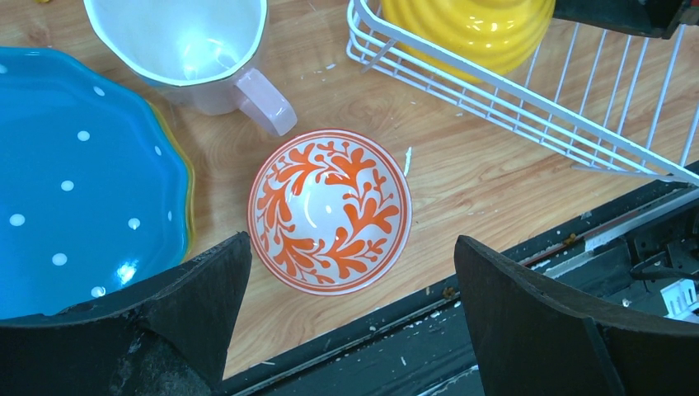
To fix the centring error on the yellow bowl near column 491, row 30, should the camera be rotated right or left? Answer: right
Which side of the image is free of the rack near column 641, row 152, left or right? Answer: left
